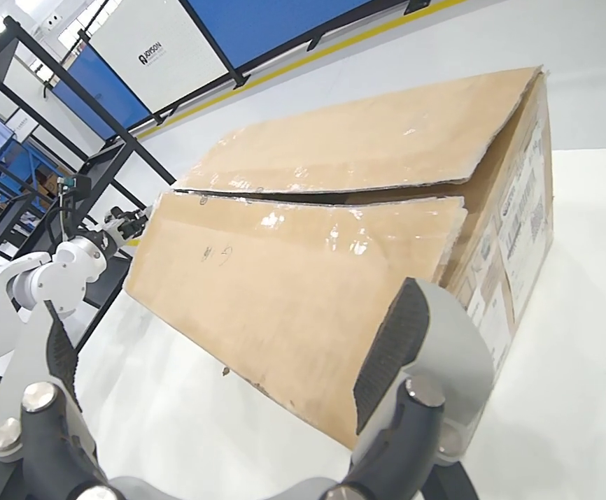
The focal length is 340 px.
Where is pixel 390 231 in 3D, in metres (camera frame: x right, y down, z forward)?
(0.041, -0.006, 0.181)

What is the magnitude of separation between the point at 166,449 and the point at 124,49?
358.8cm

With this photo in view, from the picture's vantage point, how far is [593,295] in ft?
0.971

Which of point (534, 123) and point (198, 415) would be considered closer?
point (534, 123)

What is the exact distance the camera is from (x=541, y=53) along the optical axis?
1394mm

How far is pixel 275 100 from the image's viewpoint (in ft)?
7.620

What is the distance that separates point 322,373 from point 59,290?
440mm

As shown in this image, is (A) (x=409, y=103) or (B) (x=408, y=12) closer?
(A) (x=409, y=103)

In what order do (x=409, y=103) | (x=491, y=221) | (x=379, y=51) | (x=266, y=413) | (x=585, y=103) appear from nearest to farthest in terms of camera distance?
(x=491, y=221), (x=409, y=103), (x=266, y=413), (x=585, y=103), (x=379, y=51)

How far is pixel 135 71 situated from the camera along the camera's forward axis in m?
3.102

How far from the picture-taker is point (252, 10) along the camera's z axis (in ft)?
7.852

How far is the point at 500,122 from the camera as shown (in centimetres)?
19.3

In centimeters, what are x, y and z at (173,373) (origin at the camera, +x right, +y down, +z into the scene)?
(-18.8, 18.5, 45.5)

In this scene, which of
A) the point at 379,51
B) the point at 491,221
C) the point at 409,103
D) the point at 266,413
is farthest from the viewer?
the point at 379,51

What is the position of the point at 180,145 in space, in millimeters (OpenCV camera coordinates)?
(-1042, -840, 2755)

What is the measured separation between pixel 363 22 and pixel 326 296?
2646mm

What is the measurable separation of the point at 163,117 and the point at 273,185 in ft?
12.593

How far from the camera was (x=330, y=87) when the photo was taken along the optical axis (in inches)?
80.45

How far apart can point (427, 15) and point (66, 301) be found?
7.448ft

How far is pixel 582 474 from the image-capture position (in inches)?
9.24

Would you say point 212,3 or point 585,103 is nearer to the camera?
point 585,103

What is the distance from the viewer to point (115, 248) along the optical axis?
0.540m

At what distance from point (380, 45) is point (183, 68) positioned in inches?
70.74
